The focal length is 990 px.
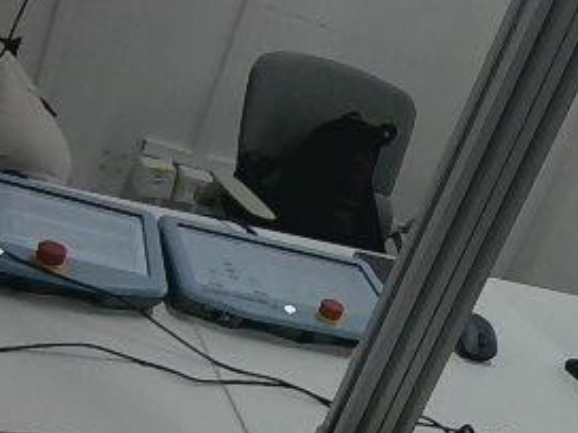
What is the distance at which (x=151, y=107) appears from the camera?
276.6 cm

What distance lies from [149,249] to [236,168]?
93.0cm

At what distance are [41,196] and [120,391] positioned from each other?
0.355 metres

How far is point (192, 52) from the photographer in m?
2.739

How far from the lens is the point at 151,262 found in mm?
1164

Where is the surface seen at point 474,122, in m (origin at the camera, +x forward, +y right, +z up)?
(0.649, 0.122, 0.063)

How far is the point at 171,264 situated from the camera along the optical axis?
3.922ft

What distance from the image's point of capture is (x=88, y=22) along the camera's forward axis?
2.616 meters

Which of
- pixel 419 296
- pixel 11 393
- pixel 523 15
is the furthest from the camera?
pixel 11 393

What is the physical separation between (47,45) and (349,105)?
83.3 centimetres

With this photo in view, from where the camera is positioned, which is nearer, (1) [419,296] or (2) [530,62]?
(2) [530,62]

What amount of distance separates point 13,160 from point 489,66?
0.924m

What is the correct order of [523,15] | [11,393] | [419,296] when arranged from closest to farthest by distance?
[523,15], [419,296], [11,393]

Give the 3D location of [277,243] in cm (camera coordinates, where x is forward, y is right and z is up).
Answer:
(136.4, -1.5, -3.6)

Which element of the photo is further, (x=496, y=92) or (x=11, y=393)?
(x=11, y=393)

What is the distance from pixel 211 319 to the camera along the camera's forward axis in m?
1.143

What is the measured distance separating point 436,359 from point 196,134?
7.159 feet

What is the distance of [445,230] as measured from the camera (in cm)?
67.0

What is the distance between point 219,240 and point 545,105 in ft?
2.325

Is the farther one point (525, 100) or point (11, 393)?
point (11, 393)

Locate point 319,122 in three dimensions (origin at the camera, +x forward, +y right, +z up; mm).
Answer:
(2196, 69, 205)

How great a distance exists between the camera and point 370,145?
217.0 centimetres

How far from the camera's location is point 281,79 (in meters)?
2.134
